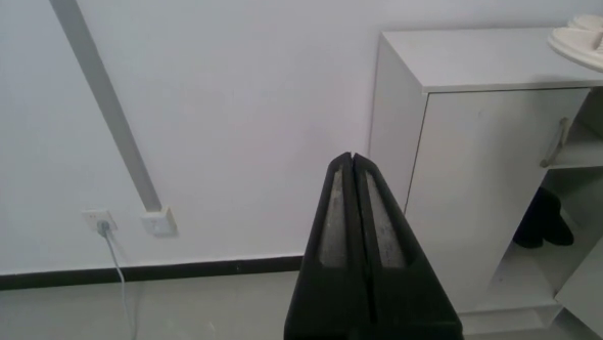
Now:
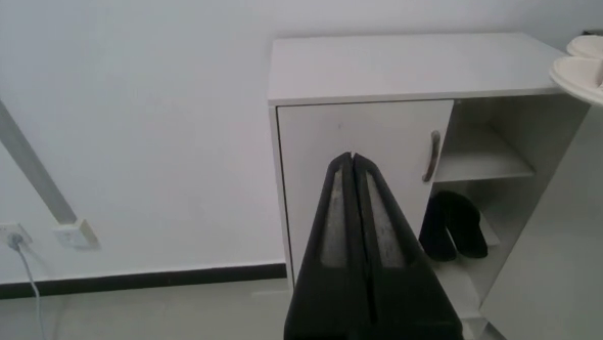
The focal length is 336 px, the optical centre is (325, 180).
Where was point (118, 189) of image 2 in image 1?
[206, 179]
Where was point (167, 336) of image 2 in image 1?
[242, 321]
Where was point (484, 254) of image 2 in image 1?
[571, 242]
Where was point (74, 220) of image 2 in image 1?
[159, 208]
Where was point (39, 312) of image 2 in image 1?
[124, 297]
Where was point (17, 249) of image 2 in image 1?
[105, 236]
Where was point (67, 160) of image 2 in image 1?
[164, 149]
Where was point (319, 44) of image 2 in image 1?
[429, 36]
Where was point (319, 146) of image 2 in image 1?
[457, 133]
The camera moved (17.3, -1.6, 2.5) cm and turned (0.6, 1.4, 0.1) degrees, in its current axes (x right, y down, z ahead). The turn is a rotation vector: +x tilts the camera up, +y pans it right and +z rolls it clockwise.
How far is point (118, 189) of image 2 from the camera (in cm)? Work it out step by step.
In image 1: (206, 179)
Lens distortion: small
With the camera's turn undone = (206, 179) rotated by (-0.6, -1.4, -0.1) degrees = (197, 183)
Parallax in x = 197 − 118 = 79 px
Pixels from centre = 197 − 325 = -128 px
Depth = (focal length × move right − pixels from centre × move ahead) / parallax = (336 × 17.3 − (-128) × 2.5) / 79 = (5812.8 − (-320)) / 79 = 6132.8 / 79 = 77.6 cm
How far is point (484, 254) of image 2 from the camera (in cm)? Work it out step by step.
In image 1: (571, 242)
Lens distortion: small
With the camera's turn undone = (571, 242) rotated by (-0.6, -1.4, -0.1) degrees = (559, 244)
Parallax in x = 559 − 484 = 75 px
Pixels from centre = 559 − 325 = 234 px
Depth = (focal length × move right − pixels from centre × move ahead) / parallax = (336 × 17.3 − 234 × 2.5) / 75 = (5812.8 − 585) / 75 = 5227.8 / 75 = 69.7 cm
